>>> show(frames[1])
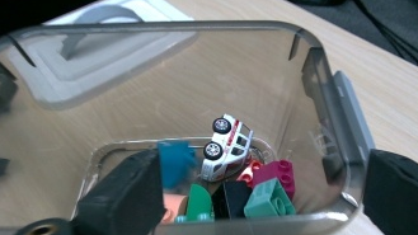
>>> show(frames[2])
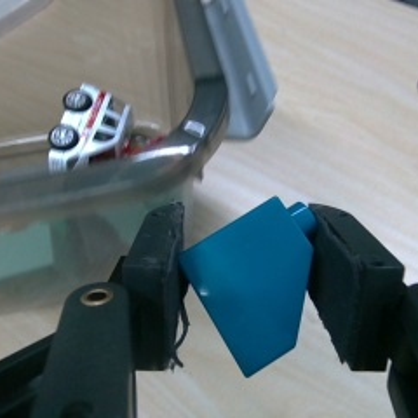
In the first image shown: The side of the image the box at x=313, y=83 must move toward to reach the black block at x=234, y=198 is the left.
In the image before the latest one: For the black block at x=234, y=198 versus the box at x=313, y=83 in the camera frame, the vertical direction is down.
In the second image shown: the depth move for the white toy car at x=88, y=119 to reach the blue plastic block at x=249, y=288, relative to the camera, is closer
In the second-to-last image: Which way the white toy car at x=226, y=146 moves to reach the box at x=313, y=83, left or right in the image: right.
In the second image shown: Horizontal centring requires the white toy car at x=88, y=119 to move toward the right.
